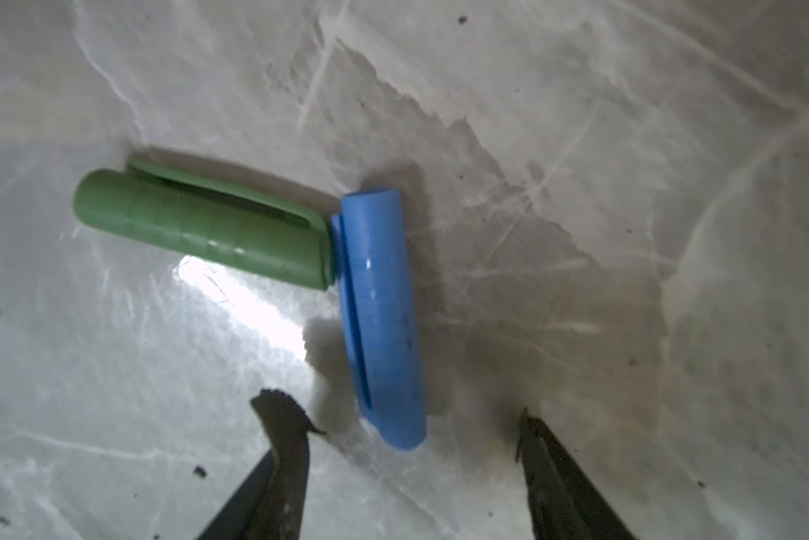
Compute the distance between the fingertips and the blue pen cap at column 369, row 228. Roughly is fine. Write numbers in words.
five centimetres
